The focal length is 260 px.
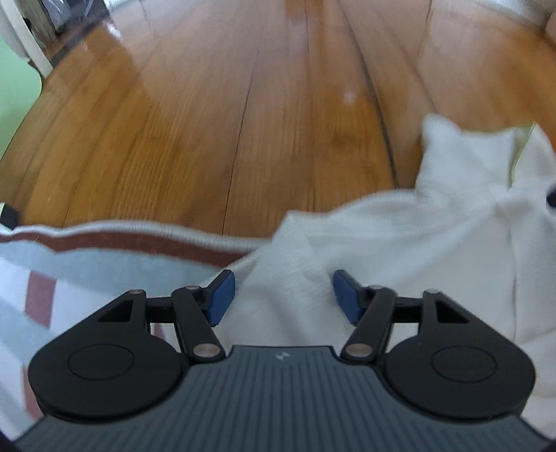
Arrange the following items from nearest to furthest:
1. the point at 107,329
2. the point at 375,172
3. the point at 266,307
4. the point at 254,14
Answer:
1. the point at 107,329
2. the point at 266,307
3. the point at 375,172
4. the point at 254,14

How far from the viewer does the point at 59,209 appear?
0.242m

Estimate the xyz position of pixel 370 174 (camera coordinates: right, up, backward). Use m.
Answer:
(0.080, 0.044, -0.220)

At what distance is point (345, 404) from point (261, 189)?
0.635ft

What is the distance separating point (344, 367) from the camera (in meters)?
0.056

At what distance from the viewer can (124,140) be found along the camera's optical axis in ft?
0.890

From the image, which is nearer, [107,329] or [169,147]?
[107,329]

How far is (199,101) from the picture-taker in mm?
283

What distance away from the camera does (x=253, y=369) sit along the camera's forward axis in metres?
0.056

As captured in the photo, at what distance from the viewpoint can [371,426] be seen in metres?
0.037

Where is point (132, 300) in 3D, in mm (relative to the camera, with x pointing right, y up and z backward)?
(-57, -29, -85)

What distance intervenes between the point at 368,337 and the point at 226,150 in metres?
0.221

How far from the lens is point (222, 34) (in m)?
0.365

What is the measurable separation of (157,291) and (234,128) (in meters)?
0.177

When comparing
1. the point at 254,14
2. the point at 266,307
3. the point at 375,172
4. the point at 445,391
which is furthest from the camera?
the point at 254,14

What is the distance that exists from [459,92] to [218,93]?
328mm

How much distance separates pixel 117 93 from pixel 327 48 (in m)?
0.340

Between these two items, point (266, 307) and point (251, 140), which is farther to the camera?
point (251, 140)

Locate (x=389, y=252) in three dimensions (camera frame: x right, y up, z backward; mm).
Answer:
(76, -20, -170)

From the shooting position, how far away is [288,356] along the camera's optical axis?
0.061 meters

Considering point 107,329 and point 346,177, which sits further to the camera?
point 346,177

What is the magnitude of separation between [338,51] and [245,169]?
0.243 m

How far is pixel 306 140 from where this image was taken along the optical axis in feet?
0.792
